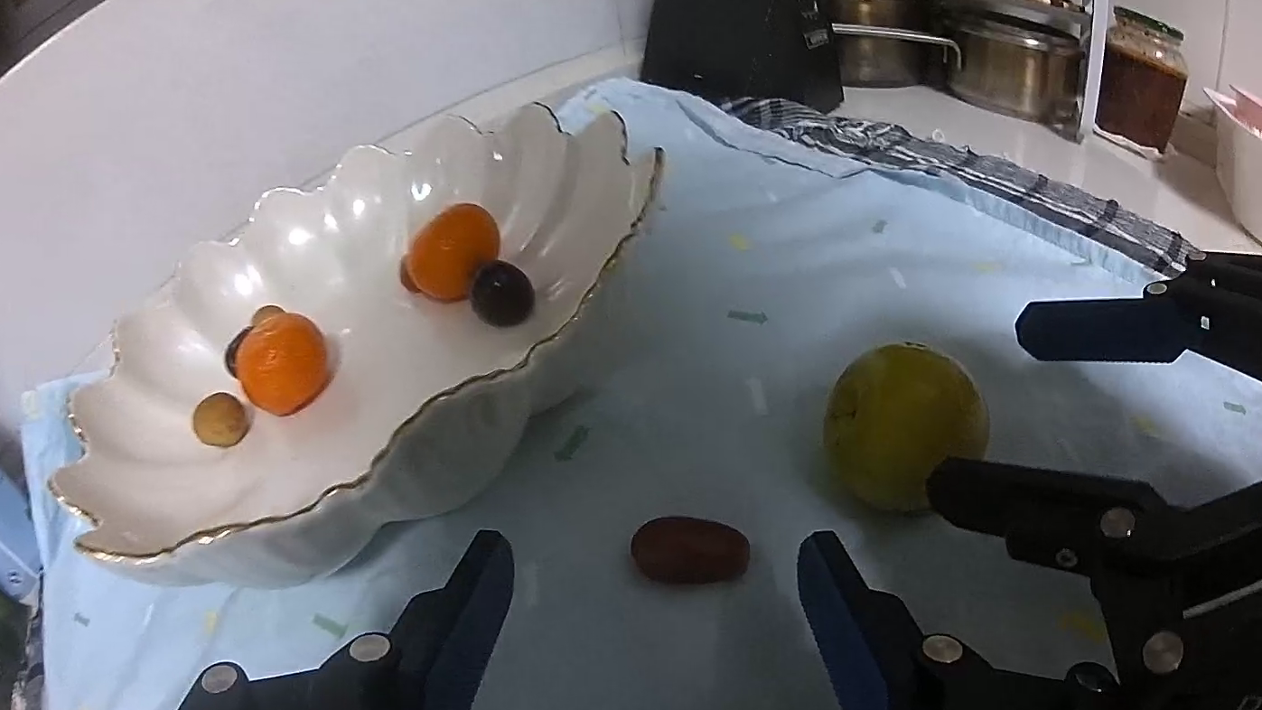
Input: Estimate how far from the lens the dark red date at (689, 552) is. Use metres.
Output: Somewhere near 0.142 metres.
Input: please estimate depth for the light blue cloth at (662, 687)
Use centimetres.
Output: I'd estimate 12.7 centimetres.
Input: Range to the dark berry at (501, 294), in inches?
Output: About 8.6 inches from the camera.
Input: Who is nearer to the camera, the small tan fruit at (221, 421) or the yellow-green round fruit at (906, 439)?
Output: The nearer one is the yellow-green round fruit.
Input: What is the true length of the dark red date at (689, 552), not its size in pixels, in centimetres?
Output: About 3.3 centimetres, I think.
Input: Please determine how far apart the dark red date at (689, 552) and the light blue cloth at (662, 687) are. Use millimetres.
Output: Estimated: 37 millimetres.
